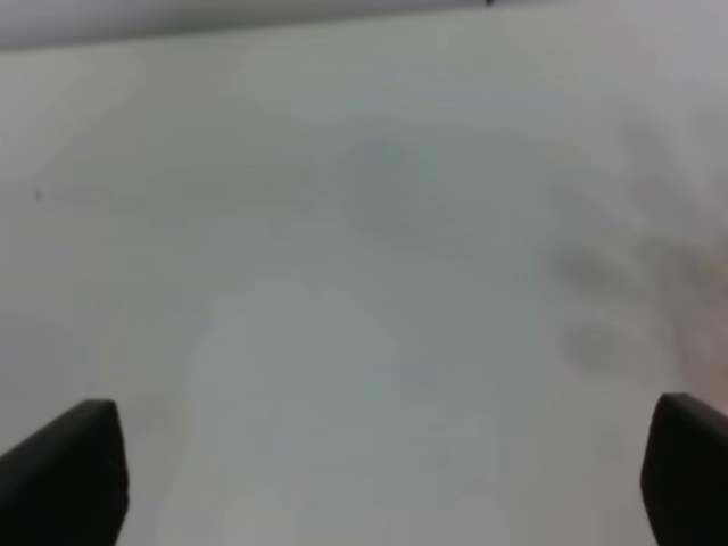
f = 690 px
* **farther item, pixel (464, 461) vs pixel (192, 126):** Pixel (192, 126)
* **sensor-to-pixel (345, 333) distance:** 26.2 centimetres
* **pixel (274, 229) observed depth:** 27.8 centimetres
